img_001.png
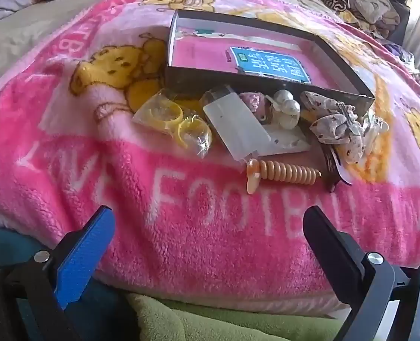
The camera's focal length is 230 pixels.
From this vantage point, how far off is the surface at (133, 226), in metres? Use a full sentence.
The surface at (133, 226) has a depth from the camera of 0.182 m.

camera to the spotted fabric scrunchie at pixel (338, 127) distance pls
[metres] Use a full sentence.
The estimated depth of the spotted fabric scrunchie at pixel (338, 127) from the camera is 0.210 m.

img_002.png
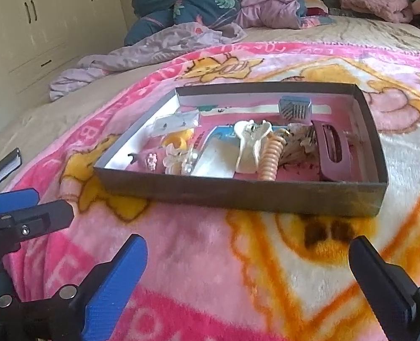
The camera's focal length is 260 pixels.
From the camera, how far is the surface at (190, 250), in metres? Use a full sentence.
The z-distance from the camera to the surface at (190, 250) is 0.219 m.

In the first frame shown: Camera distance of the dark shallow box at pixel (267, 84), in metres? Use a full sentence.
The range from the camera to the dark shallow box at pixel (267, 84) is 0.240 m.

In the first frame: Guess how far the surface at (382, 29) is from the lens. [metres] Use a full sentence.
The range from the camera to the surface at (382, 29) is 1.210 m.

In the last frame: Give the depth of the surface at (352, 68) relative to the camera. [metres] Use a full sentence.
From where the picture was taken, the surface at (352, 68) is about 0.480 m away.

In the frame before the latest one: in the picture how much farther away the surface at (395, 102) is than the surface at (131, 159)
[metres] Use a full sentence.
Along the viewing axis, the surface at (395, 102) lies beyond the surface at (131, 159) by 0.180 m.

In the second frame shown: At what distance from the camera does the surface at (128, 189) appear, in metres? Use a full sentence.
Looking through the camera, the surface at (128, 189) is about 0.280 m away.

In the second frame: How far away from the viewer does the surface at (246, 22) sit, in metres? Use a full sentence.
The distance between the camera and the surface at (246, 22) comes out to 1.218 m.

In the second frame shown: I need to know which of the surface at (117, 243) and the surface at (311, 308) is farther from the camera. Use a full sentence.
In terms of distance to the camera, between the surface at (117, 243) and the surface at (311, 308) the larger belongs to the surface at (117, 243).

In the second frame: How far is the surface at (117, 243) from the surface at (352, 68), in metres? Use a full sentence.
distance from the surface at (117, 243) to the surface at (352, 68) is roughly 0.560 m

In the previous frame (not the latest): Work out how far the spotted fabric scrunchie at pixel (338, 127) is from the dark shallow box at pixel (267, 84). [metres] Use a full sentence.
The Euclidean distance from the spotted fabric scrunchie at pixel (338, 127) to the dark shallow box at pixel (267, 84) measures 0.093 m.

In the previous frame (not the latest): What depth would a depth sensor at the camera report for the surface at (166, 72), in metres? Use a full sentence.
The estimated depth of the surface at (166, 72) from the camera is 0.222 m.

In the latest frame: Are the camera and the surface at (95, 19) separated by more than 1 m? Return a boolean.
True

